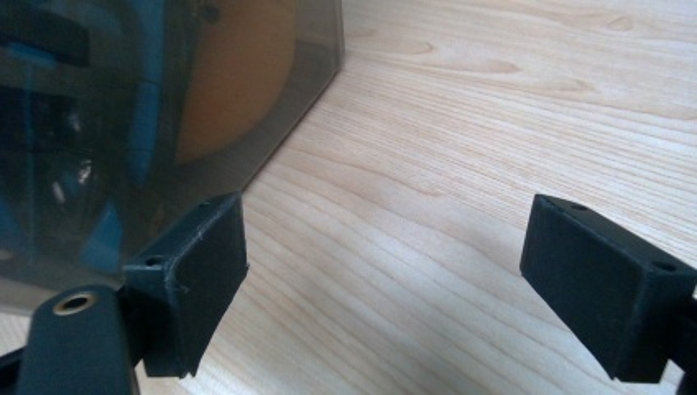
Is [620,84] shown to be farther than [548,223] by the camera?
Yes

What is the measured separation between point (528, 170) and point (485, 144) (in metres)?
0.023

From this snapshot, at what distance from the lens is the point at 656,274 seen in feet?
0.202

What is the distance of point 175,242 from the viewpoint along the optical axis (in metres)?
0.071

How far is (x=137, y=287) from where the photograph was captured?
64 millimetres

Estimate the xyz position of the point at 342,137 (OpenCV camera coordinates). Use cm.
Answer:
(-0.3, -3.1, 18.6)

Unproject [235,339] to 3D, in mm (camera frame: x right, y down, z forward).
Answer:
(-43, 55, 137)

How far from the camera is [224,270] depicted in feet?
0.280

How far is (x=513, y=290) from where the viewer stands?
132 mm

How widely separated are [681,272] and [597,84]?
15.4 cm

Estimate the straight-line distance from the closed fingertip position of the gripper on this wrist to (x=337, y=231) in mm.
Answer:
46

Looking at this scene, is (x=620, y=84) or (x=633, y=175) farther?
(x=620, y=84)

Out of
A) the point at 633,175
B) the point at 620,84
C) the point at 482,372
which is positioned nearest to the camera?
the point at 482,372

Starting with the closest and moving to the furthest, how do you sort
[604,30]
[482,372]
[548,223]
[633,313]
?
[633,313] → [548,223] → [482,372] → [604,30]

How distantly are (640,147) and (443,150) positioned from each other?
0.085 meters

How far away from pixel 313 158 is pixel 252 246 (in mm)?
53

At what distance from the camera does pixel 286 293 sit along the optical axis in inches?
5.67

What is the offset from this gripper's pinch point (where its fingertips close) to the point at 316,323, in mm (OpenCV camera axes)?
(-21, 42, 24)

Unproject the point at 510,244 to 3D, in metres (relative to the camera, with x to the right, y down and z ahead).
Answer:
(0.065, 0.019, 0.142)

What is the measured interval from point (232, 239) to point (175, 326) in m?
0.027

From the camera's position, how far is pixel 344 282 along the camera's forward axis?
143mm

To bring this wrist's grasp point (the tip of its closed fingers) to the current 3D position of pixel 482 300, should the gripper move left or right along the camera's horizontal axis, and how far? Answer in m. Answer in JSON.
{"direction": "right", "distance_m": 0.041}

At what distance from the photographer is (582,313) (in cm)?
7.7

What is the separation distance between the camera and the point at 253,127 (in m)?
0.174

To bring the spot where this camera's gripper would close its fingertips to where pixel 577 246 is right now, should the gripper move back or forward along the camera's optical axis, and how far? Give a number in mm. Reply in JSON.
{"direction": "back", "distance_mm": 34}

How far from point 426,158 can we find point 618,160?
0.082 m

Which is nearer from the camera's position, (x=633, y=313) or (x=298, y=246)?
(x=633, y=313)
